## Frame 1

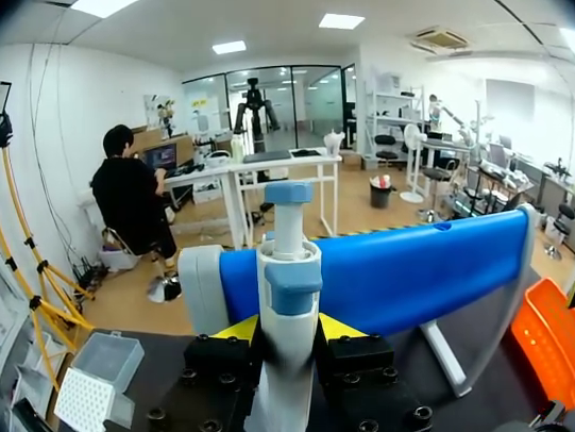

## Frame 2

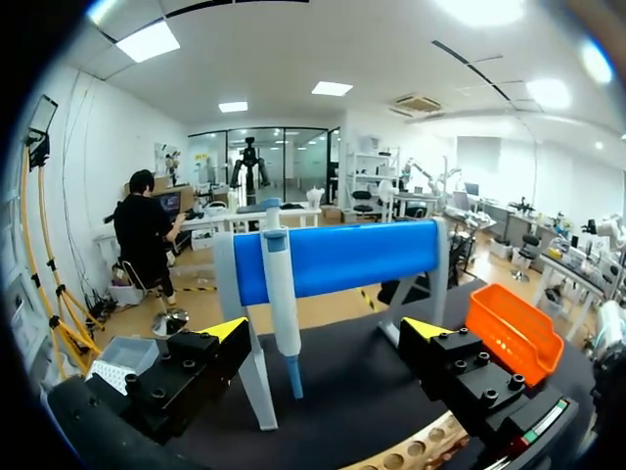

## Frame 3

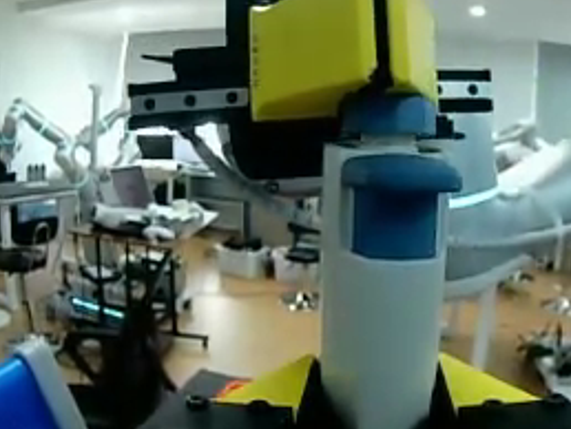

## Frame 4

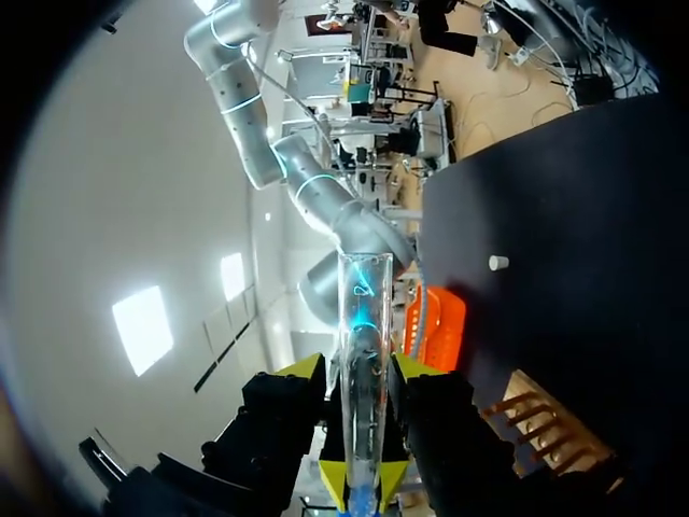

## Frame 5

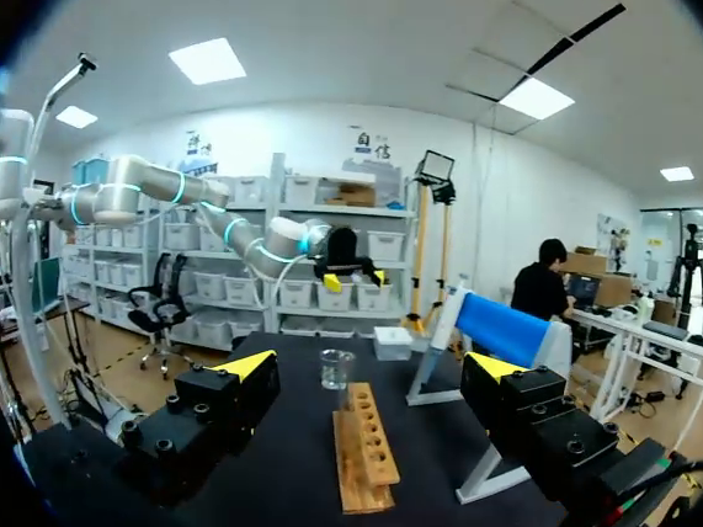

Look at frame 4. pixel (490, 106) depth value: 106.6 centimeters
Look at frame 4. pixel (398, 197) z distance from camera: 403.0 centimeters
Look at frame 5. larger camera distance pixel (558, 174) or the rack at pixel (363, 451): pixel (558, 174)
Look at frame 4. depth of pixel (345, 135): 210.4 centimeters
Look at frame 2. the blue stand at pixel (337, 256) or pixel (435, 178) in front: the blue stand at pixel (337, 256)
